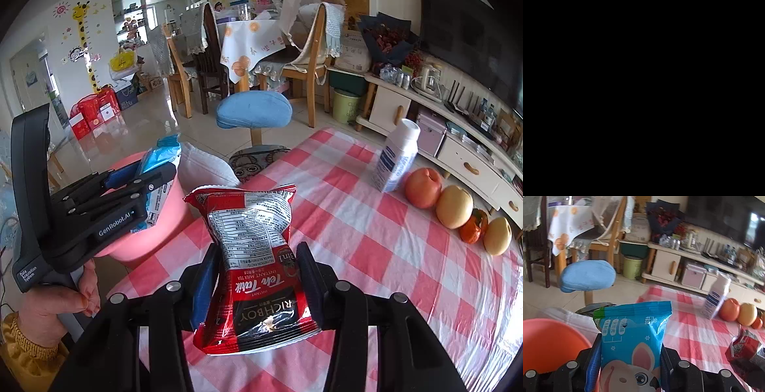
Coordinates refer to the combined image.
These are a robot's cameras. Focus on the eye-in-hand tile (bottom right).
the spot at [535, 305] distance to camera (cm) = 94.6
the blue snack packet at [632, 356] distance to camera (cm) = 9.2
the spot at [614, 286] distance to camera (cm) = 144.2
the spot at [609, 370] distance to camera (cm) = 8.9
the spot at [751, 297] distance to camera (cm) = 137.5
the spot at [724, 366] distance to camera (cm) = 25.0
